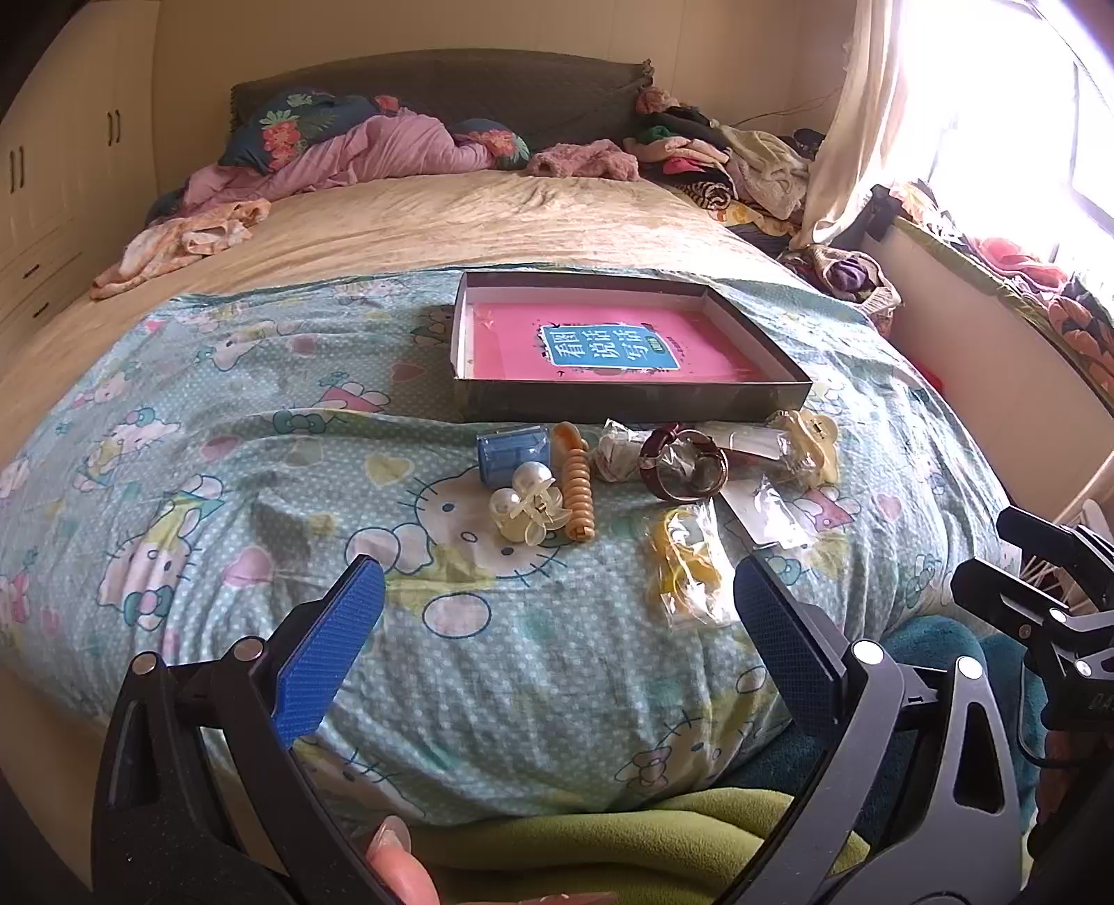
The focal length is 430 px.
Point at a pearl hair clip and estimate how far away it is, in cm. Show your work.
Position in the image: (526, 502)
Opposite edges: (512, 484), (548, 533)
Size in the image = sqrt((548 - 512)^2 + (533 - 484)^2) = 61 px
Real size: about 3.5 cm
Distance = focal length * real size / size in the image = 430 * 3.5 / 61 = 24.7 cm
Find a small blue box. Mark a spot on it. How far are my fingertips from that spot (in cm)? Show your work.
Where the fingertips would meet: at (555, 556), depth: about 13.1 cm
Small blue box: at (512, 453), depth: about 25.2 cm
Ahead = object depth - fingertip depth = 25.2 - 13.1 = 12.1 cm
Right of the fingertips: about -2.6 cm
Down from the fingertips: about -2.9 cm
Distance = sqrt(ahead^2 + right^2 + down^2) = sqrt(12.1^2 + (-2.6)^2 + (-2.9)^2) = 12.7 cm
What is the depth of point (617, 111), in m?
1.619
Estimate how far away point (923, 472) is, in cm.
31.7
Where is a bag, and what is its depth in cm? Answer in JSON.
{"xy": [686, 568], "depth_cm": 22.9}
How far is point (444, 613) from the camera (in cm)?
20.4
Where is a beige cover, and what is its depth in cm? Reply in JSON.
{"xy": [445, 223], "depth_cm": 72.4}
